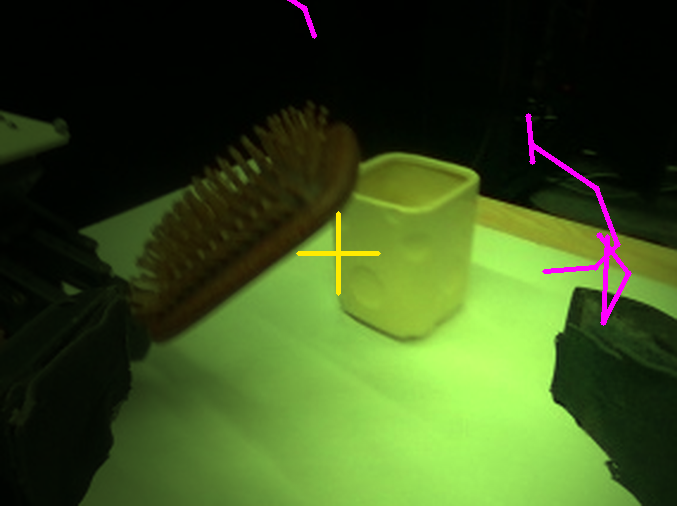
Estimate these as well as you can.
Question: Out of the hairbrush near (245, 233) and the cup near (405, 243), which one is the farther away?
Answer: cup

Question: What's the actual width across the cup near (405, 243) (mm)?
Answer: 98

